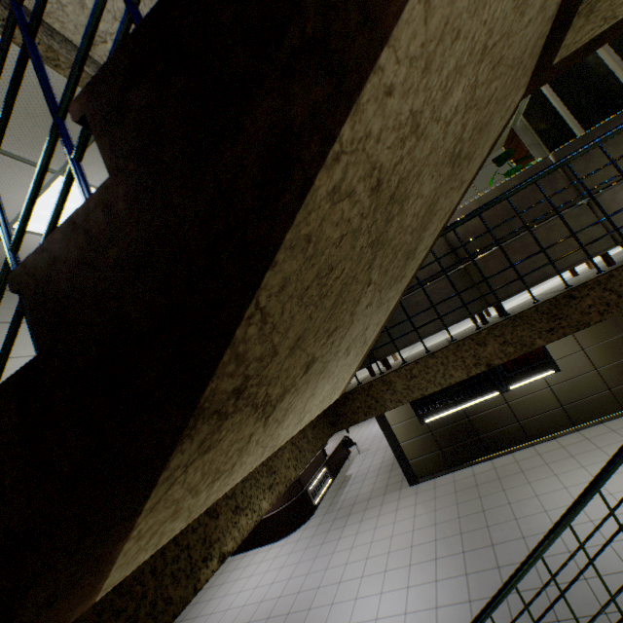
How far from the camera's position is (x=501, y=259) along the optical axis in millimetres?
2865

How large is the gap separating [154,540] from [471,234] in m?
3.19

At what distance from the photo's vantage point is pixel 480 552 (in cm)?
519

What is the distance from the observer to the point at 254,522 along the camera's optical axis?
5.59 ft

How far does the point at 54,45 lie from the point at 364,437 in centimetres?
1640

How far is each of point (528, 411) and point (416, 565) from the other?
4481mm

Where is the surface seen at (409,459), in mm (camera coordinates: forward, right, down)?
(8570, 2692, 4084)

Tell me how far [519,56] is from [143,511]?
2465mm

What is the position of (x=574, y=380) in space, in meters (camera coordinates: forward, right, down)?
(7.28, 6.15, 1.60)

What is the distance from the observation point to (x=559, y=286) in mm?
3074

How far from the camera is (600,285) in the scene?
2.33m

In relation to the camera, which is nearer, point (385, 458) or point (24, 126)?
point (24, 126)

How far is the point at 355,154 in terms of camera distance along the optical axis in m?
0.71

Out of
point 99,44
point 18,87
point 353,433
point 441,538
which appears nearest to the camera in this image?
point 18,87

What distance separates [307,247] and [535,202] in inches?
118

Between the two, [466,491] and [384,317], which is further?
[466,491]

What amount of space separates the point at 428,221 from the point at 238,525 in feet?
6.66

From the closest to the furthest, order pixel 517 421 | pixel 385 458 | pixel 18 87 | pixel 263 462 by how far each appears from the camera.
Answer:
pixel 18 87, pixel 263 462, pixel 517 421, pixel 385 458

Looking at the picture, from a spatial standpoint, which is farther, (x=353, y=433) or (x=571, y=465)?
(x=353, y=433)

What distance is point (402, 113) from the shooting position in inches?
31.3

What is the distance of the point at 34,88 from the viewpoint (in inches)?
98.3

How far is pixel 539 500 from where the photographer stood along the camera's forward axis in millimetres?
5676

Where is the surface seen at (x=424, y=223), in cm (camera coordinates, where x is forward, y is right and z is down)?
(187, 68, -53)
